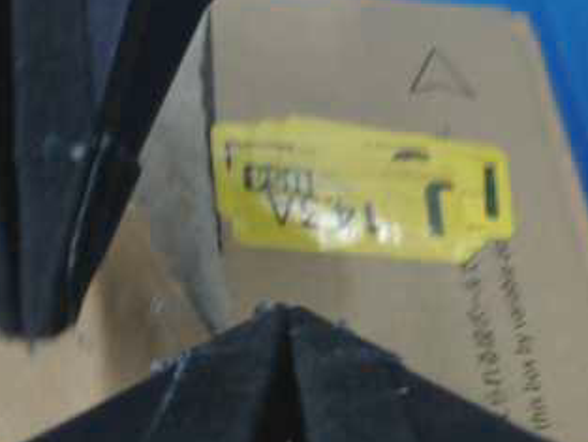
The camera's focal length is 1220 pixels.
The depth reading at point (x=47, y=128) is one hundred twenty-nine millimetres.
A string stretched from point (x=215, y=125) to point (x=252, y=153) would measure eleven millimetres.
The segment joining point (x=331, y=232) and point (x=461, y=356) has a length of thirty-five millimetres.
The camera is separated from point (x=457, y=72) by two hundred seventy-one millimetres.
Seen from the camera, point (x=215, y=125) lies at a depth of two hundred forty-eight millimetres.
